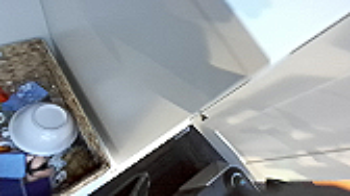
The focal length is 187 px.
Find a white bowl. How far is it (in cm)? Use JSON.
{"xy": [44, 126], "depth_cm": 55.9}
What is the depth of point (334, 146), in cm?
49.2
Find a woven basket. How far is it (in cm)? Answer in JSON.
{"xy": [75, 130], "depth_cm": 63.1}
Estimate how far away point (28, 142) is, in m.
0.544
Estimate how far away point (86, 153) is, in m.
0.618
